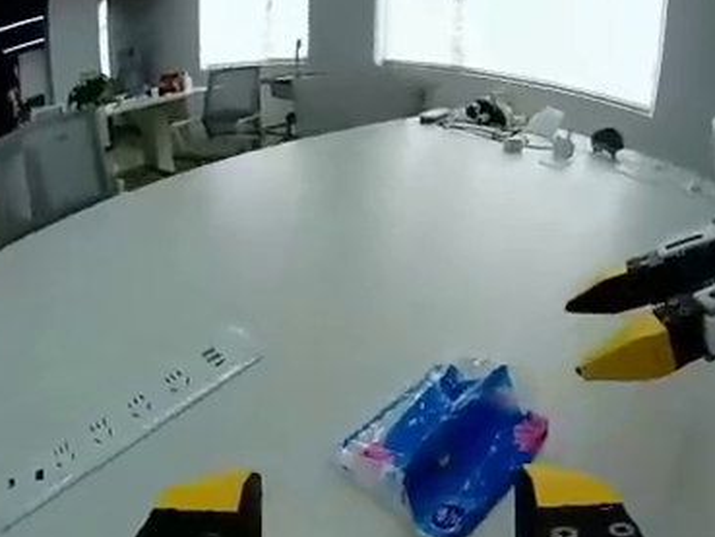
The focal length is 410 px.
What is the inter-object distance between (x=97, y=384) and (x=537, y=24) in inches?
92.56

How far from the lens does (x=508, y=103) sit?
4.732 ft

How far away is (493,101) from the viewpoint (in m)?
1.410

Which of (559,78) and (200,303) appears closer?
(200,303)

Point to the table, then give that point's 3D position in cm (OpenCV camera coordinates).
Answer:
(338, 241), at (-2.6, -3.6, 54.7)

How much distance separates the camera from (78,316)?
1.308 feet

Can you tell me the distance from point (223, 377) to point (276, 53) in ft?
11.158

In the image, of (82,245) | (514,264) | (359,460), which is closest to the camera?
(359,460)

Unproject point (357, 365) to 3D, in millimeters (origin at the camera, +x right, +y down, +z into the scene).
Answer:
(0, 83, 346)

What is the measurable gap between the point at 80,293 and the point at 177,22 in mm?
4723

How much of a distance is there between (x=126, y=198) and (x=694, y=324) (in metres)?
0.874

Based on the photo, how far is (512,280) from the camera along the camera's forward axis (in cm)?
46.5

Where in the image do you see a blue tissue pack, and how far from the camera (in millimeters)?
(442, 448), 247 millimeters

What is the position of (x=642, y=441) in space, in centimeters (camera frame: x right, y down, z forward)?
(23.3, 13.9, 25.4)

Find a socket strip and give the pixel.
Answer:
(130, 425)

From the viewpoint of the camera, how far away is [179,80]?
2.957 meters

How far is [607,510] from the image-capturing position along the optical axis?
0.236 feet

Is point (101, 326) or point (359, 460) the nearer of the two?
point (359, 460)

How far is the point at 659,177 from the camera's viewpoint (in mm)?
1010

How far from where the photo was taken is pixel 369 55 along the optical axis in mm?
2483
